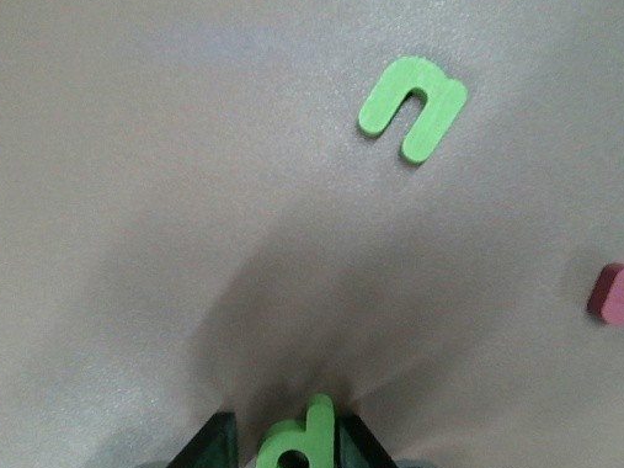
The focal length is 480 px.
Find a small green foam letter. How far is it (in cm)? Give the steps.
Location: (296, 467)
Edge pixels: (260, 448), (332, 448)
Size in the image = 332 − 260 = 72 px
Physical size ≈ 2.2 cm
Depth = focal length × physical size / size in the image = 480 × 2.2 / 72 = 14.7 cm
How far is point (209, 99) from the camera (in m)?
0.139
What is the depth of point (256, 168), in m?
0.141
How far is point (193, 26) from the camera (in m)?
0.136
